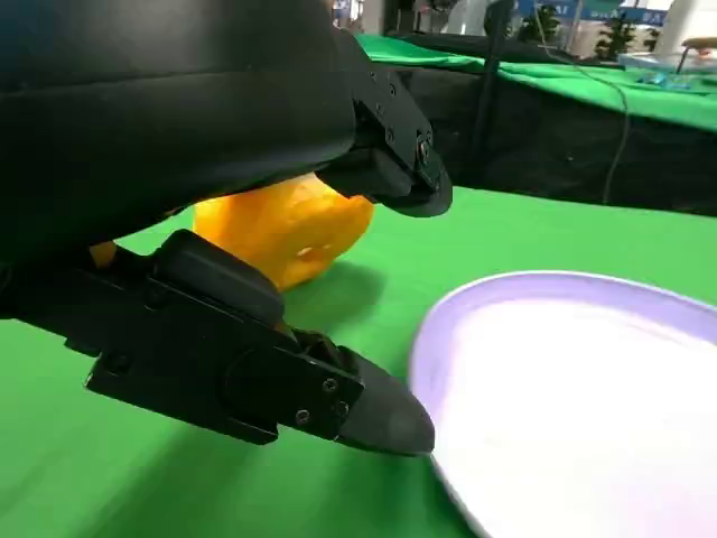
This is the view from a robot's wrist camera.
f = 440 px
> What is the distance between the camera and the surface at 419,487 (m)? Reply in plain English.
It's roughly 0.153 meters from the lens.
> Of the surface at 239,415 and the surface at 151,419, which one is farther from the camera? Reply in plain English.
Farther: the surface at 151,419
> I'm trying to figure out if the surface at 445,317 or the surface at 670,192 is closer to the camera. Which? Reply in plain English.
The closer one is the surface at 445,317.
> Compute the depth of the surface at 471,112 in camera coordinates. Measure in m. Reply in plain English.
I'd estimate 0.716 meters.
> How far does the surface at 448,135 lie from the point of view of this shot (m)? Reply in plain English.
Looks like 0.737 meters.
> Tell me how far it is between the surface at 448,135 and the surface at 419,487. Measure in m. Reply in plain English.
Approximately 0.670 meters.
> how far away is the surface at 670,192 from the surface at 471,112
Measure in m. Reply in plain English.
Close to 0.349 meters.
